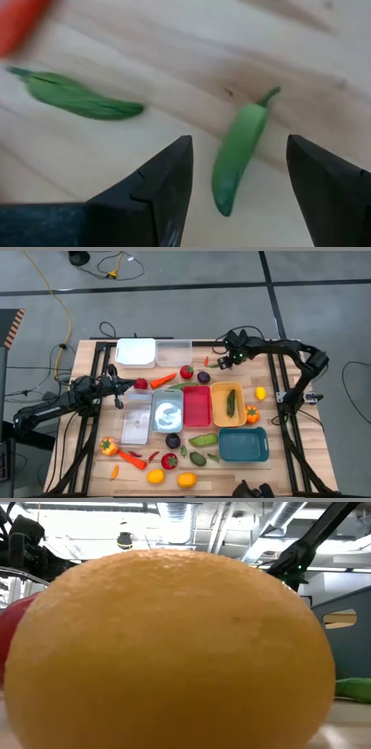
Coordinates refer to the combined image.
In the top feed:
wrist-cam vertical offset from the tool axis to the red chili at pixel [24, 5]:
Up 5 centimetres
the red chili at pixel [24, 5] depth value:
12 centimetres
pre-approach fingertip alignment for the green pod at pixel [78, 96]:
Left 8 centimetres, up 1 centimetre
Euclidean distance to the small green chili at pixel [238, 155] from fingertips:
2 centimetres
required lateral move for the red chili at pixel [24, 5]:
Left
